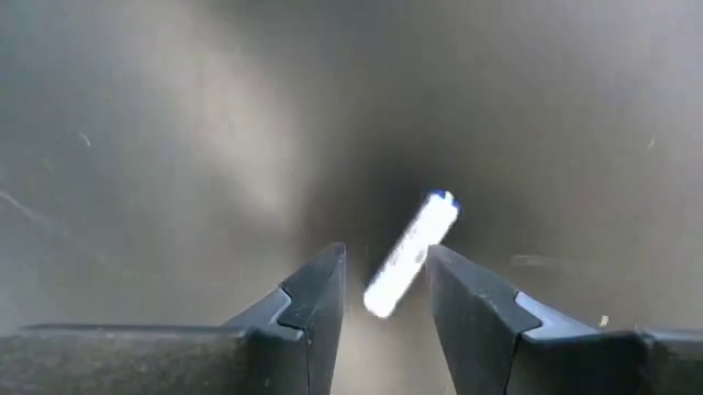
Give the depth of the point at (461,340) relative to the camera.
Somewhere near 8.0 centimeters.
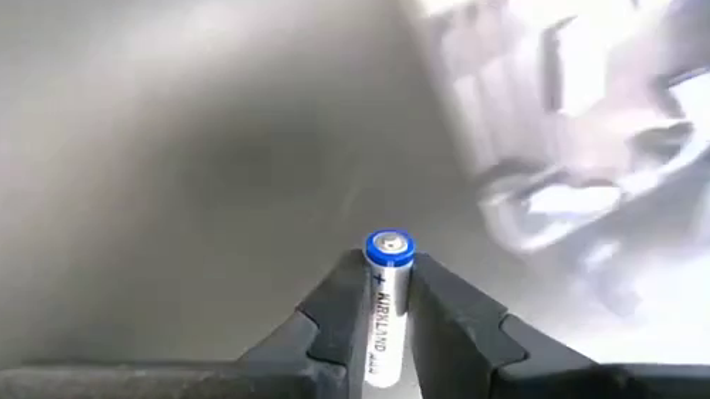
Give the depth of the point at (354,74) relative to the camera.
Somewhere near 20.3 centimeters.
